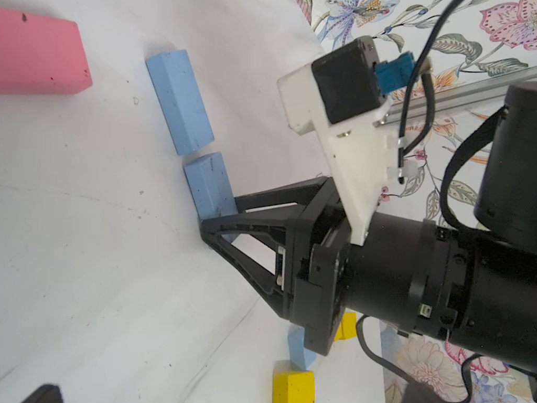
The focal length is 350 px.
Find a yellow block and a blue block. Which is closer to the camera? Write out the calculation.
Yellow block: at (292, 385), depth ~ 30.9 cm
Blue block: at (170, 70), depth ~ 22.3 cm
Comparison: 22.3 < 30.9
Answer: blue block
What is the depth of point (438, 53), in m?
0.66
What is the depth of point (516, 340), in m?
0.15
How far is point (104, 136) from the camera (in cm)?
19.1
